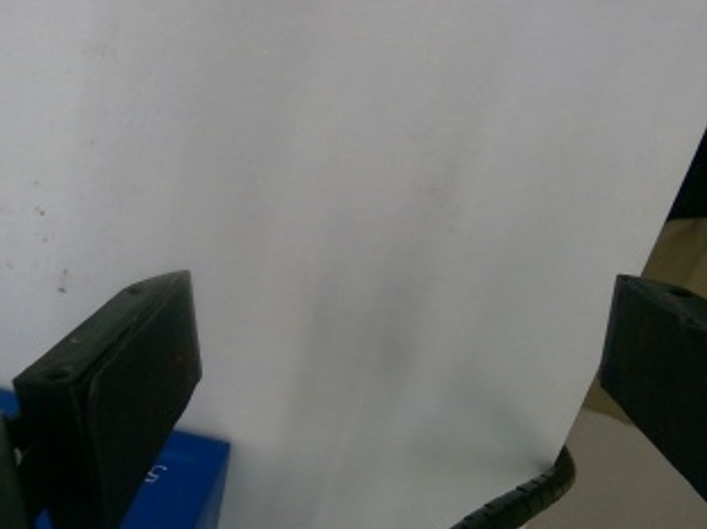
Point (294, 409) has a depth from the camera of 8.4 inches.
As far as I can tell, point (612, 71) is 6.9 inches from the camera.
From where the picture was taken, point (389, 384) is about 8.3 inches away.
The z-distance from the camera to point (142, 187) is 7.4 inches.
